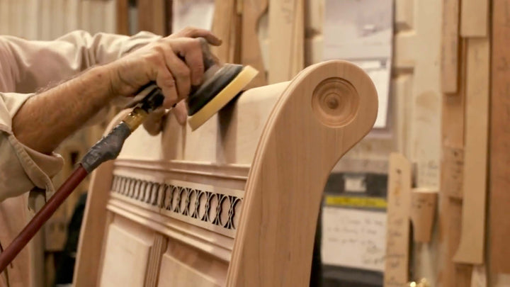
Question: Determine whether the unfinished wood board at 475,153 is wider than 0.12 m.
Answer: No.

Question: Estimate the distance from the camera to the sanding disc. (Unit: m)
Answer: 1.52

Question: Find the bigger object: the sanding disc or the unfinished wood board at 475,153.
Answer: unfinished wood board

